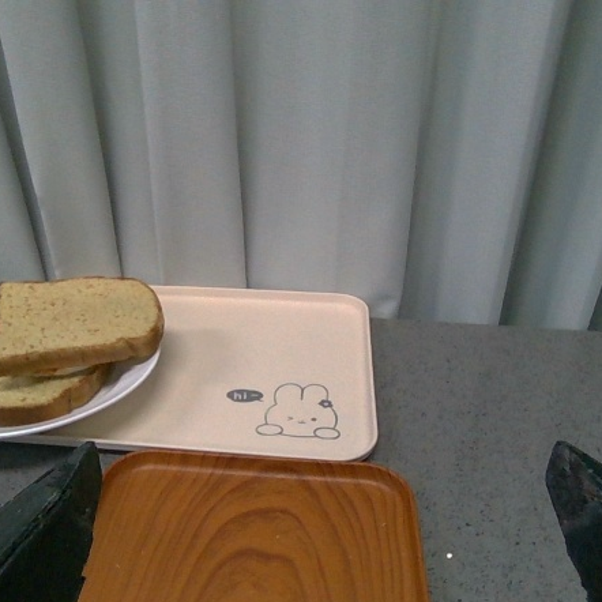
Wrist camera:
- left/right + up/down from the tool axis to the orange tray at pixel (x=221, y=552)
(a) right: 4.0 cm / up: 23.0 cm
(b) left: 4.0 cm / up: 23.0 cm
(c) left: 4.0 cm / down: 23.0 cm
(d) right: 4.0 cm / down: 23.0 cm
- c
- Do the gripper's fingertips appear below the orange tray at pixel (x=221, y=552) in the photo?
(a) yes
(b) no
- b
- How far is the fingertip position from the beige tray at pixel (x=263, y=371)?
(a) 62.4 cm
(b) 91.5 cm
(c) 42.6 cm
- c
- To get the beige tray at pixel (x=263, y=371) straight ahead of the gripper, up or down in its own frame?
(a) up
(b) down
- b
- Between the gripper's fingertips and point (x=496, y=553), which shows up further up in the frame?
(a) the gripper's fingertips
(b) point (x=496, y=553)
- a
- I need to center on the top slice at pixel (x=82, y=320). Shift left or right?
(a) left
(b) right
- a
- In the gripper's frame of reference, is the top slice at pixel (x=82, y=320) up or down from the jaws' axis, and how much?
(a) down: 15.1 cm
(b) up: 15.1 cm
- a
